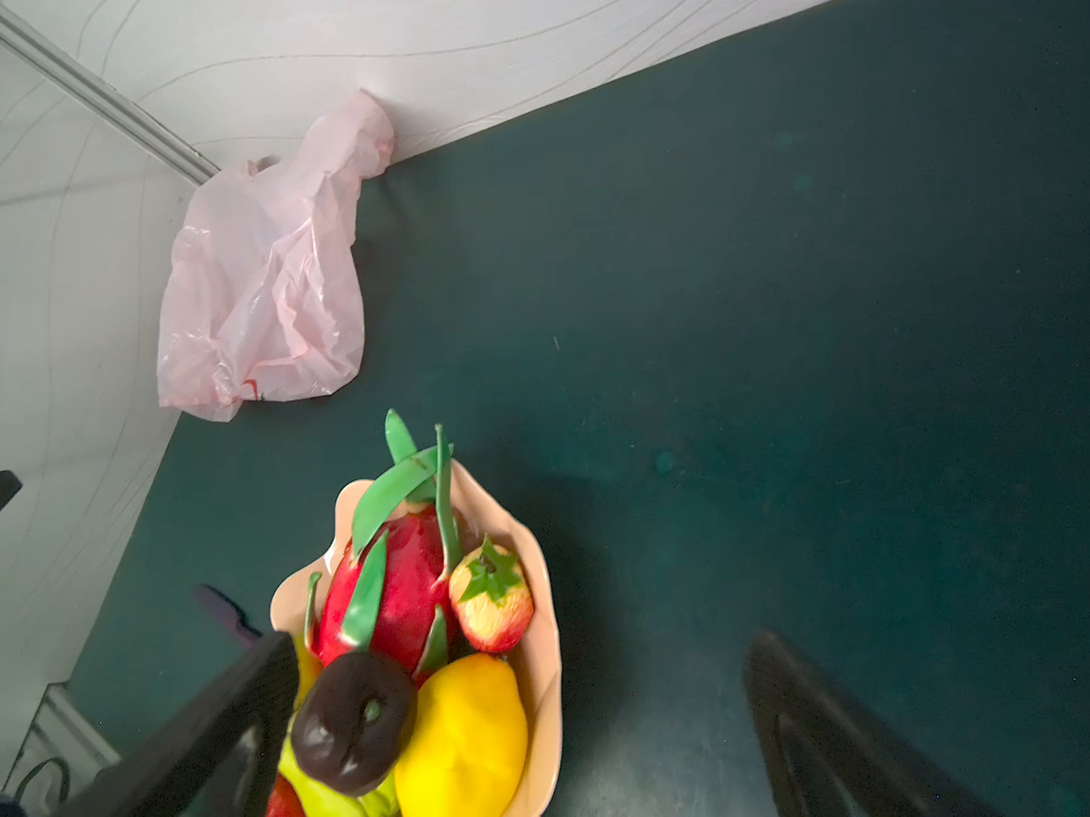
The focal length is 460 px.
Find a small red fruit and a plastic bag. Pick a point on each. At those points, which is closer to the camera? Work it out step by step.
Small red fruit: pixel (492, 600), depth ≈ 26.6 cm
Plastic bag: pixel (260, 325), depth ≈ 51.1 cm
Depths: 26.6 < 51.1
Answer: small red fruit
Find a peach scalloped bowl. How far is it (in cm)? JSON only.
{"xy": [537, 656], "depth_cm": 26.9}
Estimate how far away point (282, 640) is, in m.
0.089
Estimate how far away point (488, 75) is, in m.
0.529
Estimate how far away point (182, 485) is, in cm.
63.6
